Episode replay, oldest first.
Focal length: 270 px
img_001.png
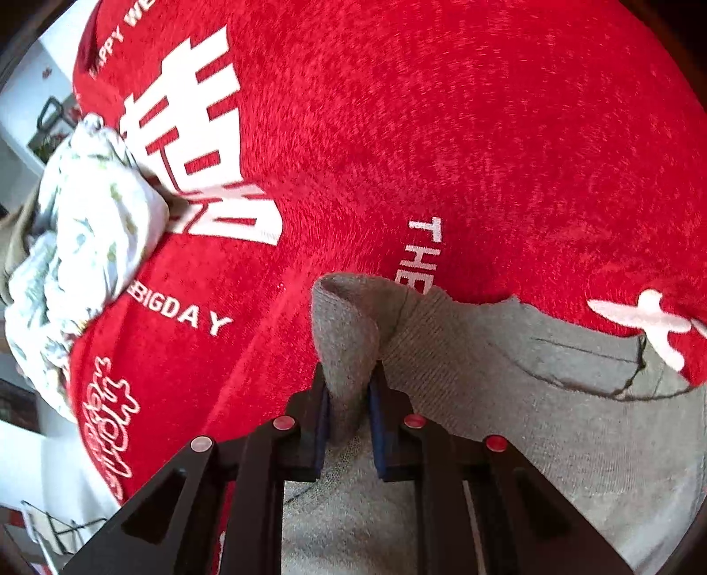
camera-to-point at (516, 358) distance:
6.4 inches.
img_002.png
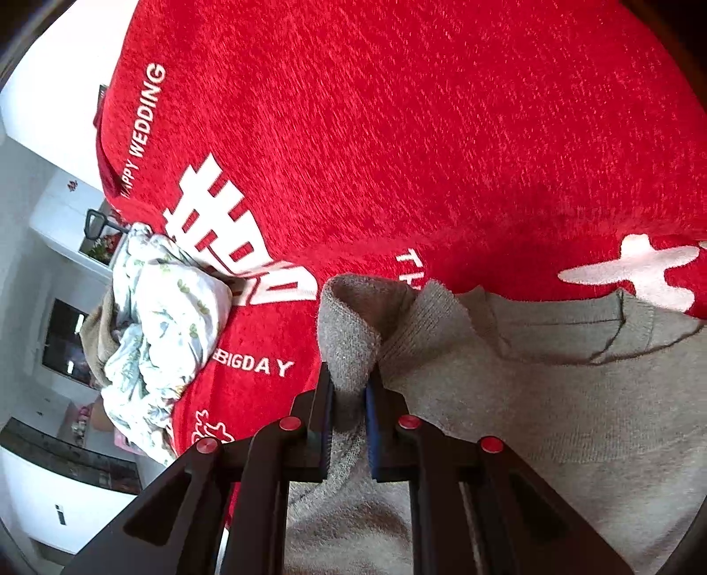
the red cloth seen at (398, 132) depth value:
6.2 inches.
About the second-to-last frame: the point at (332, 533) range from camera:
4.3 inches.
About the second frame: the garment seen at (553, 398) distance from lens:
5.9 inches.
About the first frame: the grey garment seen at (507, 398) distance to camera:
5.7 inches.
